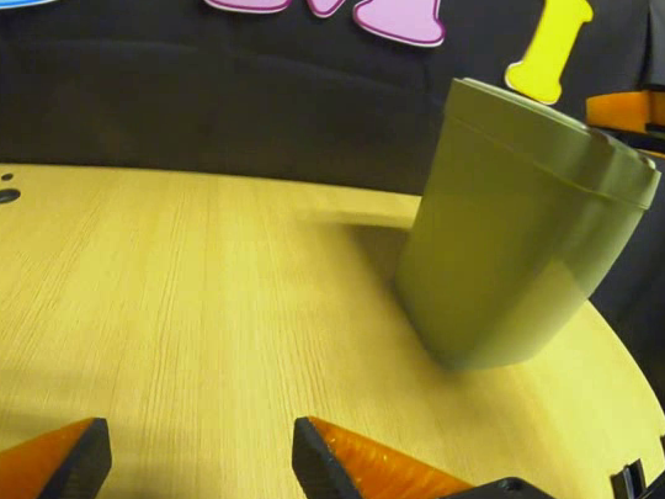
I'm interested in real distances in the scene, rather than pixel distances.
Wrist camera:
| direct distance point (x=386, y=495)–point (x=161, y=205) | 0.55 metres |
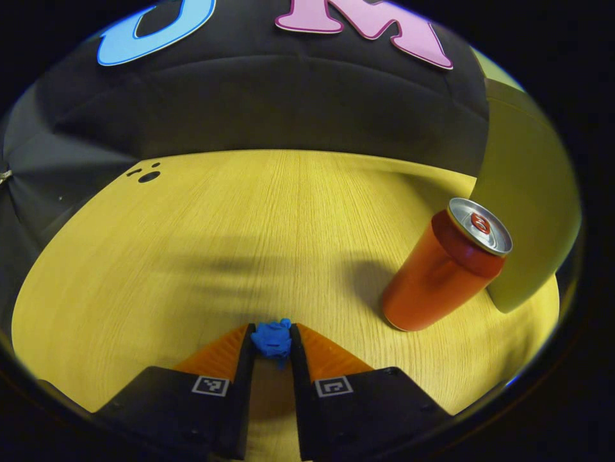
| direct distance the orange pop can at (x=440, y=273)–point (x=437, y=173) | 0.49 metres |
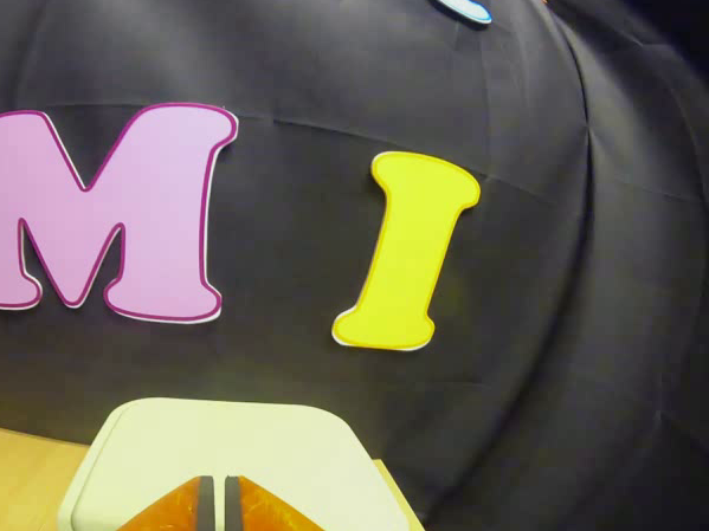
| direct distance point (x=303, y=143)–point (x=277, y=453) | 0.37 metres |
